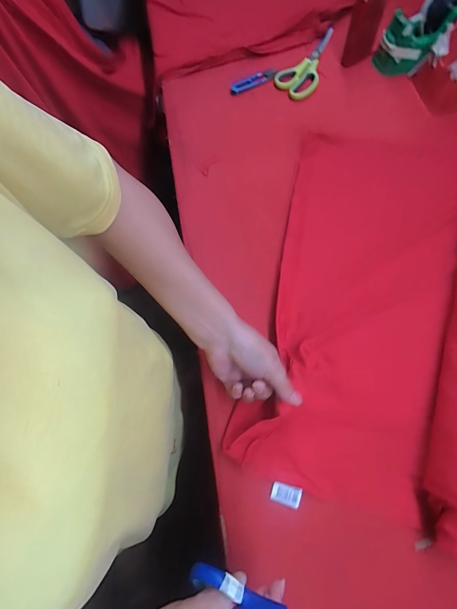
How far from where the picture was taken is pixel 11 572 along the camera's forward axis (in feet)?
0.46

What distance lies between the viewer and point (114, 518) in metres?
0.21

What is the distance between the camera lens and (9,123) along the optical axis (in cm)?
18.9

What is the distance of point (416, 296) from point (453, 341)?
0.07 meters

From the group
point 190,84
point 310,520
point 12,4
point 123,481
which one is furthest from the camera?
point 190,84

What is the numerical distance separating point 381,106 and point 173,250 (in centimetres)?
45.6

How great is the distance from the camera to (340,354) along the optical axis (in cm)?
39.2

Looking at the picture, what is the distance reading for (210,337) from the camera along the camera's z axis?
1.032 feet

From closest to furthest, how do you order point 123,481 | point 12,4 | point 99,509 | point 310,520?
point 99,509
point 123,481
point 310,520
point 12,4

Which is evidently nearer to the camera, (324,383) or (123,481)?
(123,481)

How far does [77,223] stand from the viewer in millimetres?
265

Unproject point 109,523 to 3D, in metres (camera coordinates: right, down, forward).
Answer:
(-0.080, 0.147, 0.199)

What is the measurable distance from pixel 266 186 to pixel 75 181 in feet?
1.09

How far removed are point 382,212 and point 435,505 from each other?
1.258 feet

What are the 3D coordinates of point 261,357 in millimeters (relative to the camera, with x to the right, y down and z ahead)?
(35, 57, 313)

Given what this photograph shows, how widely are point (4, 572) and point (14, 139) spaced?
240 millimetres

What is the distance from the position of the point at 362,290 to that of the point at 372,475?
235 mm

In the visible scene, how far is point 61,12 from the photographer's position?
0.51 meters

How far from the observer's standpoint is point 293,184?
472 mm

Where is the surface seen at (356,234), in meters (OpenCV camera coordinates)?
(0.191, -0.105, 0.440)

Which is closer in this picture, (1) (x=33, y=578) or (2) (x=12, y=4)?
(1) (x=33, y=578)

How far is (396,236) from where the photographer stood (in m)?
0.43

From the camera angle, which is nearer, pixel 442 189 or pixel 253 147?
pixel 442 189
